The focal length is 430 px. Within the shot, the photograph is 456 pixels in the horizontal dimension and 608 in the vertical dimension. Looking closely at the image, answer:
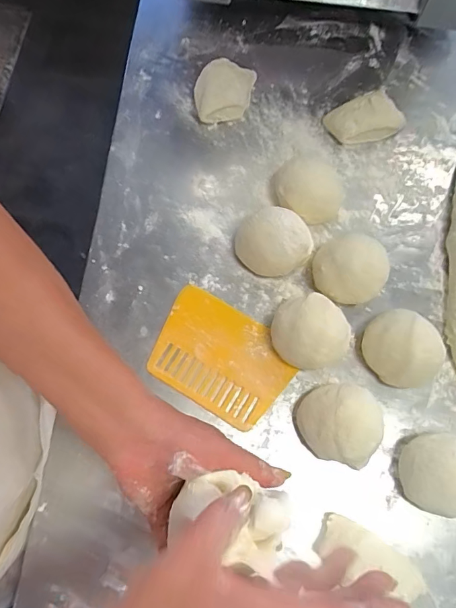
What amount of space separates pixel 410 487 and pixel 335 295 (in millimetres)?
216

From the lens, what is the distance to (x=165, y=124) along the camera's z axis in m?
0.597

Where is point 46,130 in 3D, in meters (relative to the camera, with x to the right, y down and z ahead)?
(-0.717, -0.685, 1.710)

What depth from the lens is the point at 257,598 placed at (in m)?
0.249

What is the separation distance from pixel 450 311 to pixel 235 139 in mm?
358

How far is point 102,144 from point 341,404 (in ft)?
5.185

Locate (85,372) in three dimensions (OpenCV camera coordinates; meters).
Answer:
(-0.105, 0.051, 0.319)

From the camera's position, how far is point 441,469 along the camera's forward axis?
0.426 meters

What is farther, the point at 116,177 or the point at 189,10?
the point at 189,10

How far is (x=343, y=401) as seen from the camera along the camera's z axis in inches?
17.07

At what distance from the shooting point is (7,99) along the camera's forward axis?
1.665 m

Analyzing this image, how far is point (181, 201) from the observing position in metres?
0.569

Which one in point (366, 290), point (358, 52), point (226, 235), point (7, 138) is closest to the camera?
point (366, 290)

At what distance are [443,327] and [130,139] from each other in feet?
1.539

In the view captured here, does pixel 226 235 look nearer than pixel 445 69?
Yes

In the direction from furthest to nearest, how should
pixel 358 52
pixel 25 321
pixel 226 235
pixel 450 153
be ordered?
pixel 358 52
pixel 450 153
pixel 226 235
pixel 25 321

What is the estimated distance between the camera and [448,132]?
615mm

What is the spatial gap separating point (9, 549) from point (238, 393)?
25.5cm

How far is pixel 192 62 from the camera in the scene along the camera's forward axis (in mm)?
641

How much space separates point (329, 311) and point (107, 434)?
26.5 centimetres

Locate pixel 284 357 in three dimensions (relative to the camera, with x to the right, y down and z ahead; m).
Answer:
(0.063, 0.060, 0.490)

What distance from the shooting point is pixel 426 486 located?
17.07 inches
